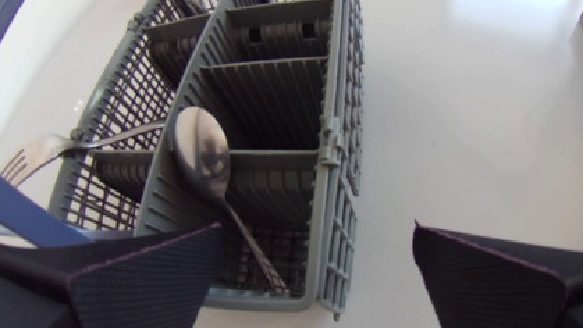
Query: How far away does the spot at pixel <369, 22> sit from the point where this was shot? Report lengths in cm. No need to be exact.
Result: The camera is 30 cm from the spot at pixel <369, 22>.
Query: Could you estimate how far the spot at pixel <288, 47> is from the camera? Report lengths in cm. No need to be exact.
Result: Roughly 19 cm from the viewpoint.
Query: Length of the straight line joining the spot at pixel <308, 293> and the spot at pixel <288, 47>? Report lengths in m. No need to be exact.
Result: Somewhere around 0.15 m.
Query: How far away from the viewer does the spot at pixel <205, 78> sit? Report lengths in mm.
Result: Around 163 mm.
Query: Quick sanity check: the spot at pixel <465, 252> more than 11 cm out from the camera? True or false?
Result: false
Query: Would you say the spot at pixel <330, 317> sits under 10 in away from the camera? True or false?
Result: true
